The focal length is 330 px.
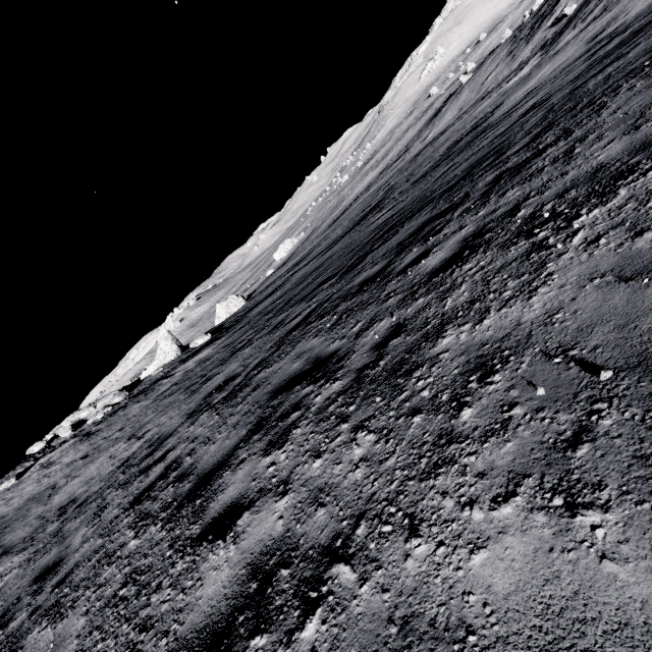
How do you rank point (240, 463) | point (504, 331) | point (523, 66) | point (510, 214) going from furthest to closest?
1. point (523, 66)
2. point (510, 214)
3. point (240, 463)
4. point (504, 331)

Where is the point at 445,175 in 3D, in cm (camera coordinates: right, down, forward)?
(401, -503, 1092)

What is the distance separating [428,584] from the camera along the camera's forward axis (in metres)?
1.34

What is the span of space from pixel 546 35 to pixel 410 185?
22726 mm

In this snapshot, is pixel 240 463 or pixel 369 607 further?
pixel 240 463

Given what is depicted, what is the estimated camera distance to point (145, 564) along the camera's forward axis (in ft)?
10.7

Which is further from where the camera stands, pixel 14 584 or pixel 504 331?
pixel 14 584

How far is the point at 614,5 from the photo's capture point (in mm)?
15633

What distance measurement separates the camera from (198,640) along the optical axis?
1988 mm

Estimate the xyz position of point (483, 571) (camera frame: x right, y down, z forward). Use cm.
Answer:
(60, 94, 125)

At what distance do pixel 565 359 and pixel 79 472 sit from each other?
46.2ft

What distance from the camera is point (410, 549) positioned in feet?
4.94

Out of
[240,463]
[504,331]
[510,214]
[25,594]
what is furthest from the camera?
[25,594]

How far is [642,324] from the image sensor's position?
159cm

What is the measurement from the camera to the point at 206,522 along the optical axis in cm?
306

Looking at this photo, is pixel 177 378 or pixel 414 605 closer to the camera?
pixel 414 605

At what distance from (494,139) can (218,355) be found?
39.8ft

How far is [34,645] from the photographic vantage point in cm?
363

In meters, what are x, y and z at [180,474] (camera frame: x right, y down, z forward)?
(-2.08, 2.13, 4.68)

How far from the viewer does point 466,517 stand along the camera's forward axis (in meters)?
1.44

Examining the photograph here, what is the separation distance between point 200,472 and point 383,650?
351 centimetres

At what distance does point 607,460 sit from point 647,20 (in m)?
15.9

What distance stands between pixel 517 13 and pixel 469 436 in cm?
10004
